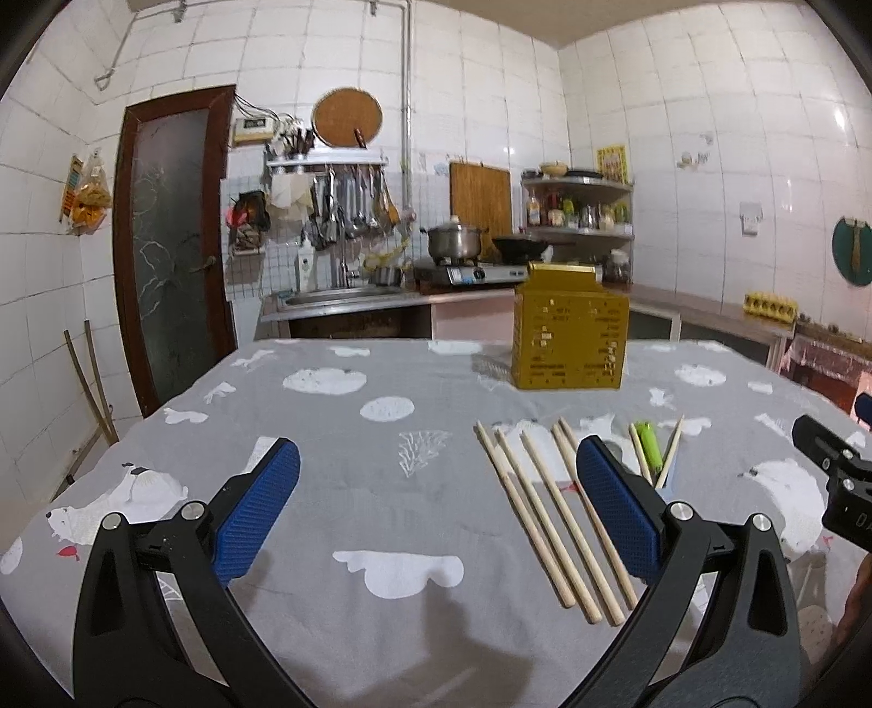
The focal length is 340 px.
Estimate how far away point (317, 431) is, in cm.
32.7
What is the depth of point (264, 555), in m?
0.167
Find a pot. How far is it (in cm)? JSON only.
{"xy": [455, 242], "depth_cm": 142.9}
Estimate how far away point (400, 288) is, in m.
1.458
